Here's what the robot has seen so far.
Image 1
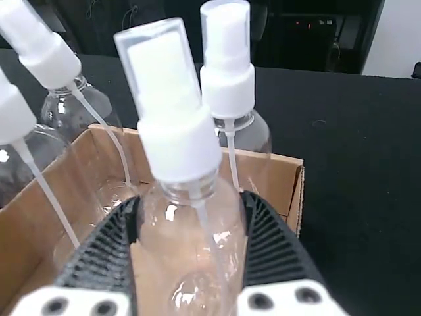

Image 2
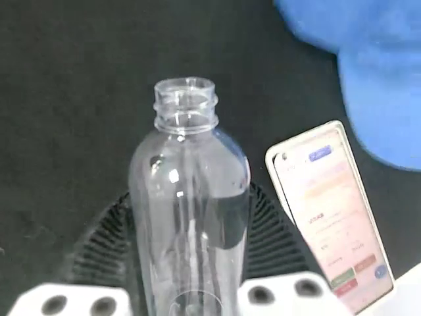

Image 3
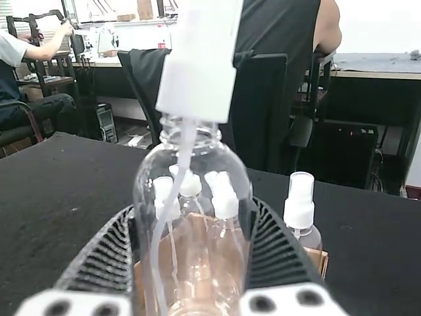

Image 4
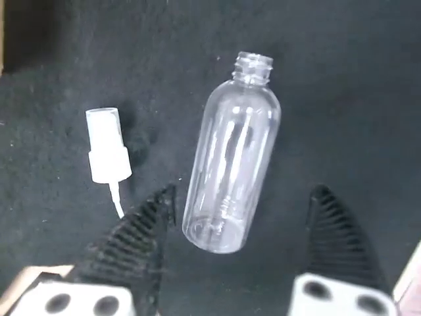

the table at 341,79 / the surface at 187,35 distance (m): 0.10
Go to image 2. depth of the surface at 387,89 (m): 0.24
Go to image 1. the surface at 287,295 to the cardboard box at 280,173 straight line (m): 0.11
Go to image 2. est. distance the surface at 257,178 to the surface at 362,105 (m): 0.11
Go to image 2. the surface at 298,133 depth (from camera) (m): 0.24
